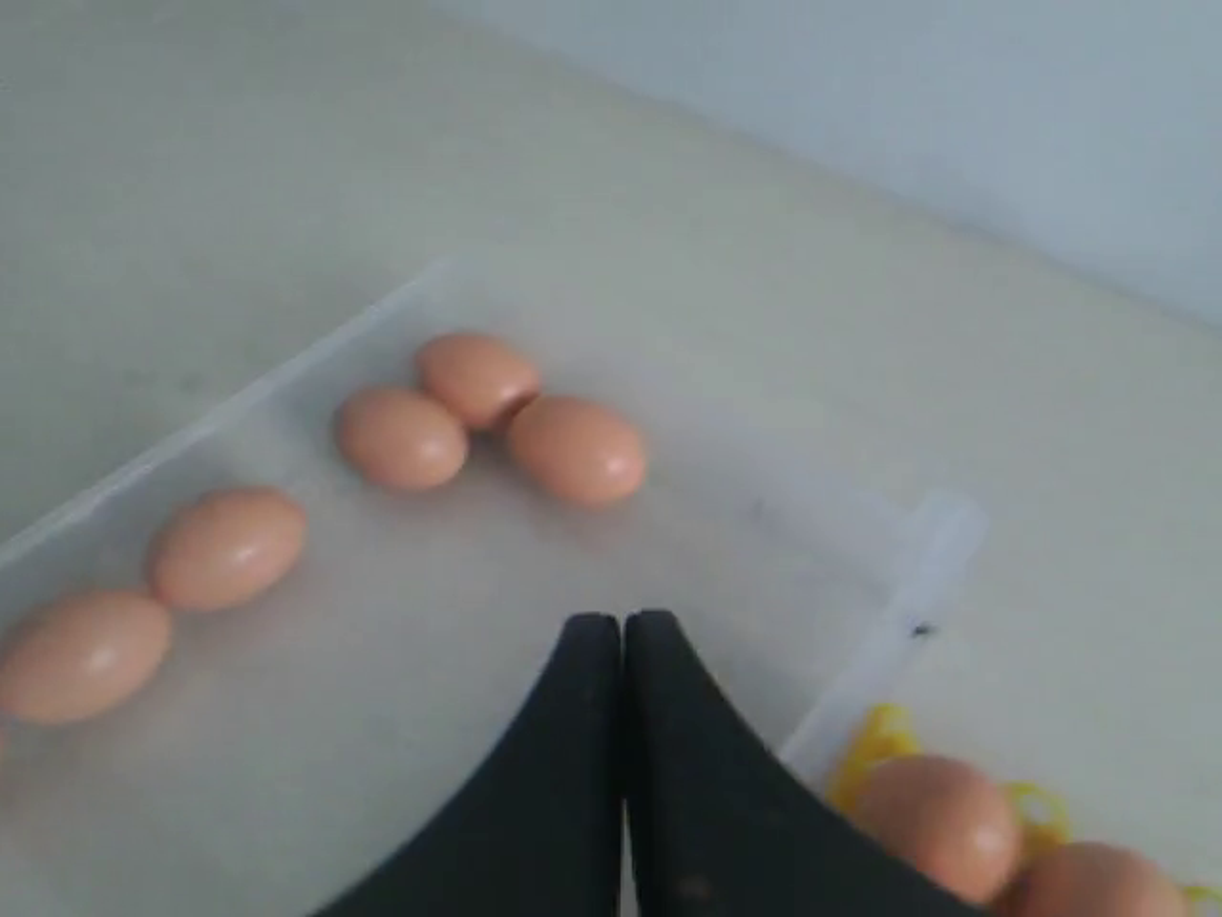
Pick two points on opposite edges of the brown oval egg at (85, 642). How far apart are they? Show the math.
True size ≈ 4.0 cm
Edge pixels: (85, 595), (85, 719)
Apparent size = 719 - 595 = 124 px
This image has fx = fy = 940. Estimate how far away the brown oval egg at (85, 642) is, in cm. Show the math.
Distance from the camera = focal length · true size / apparent size = 940 · 4.0 / 124 = 30.3 cm
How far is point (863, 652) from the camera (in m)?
0.348
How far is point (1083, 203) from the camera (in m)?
0.460
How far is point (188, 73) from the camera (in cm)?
60.0
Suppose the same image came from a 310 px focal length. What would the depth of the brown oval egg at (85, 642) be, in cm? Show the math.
Distance from the camera = focal length · true size / apparent size = 310 · 4.0 / 124 = 10.0 cm
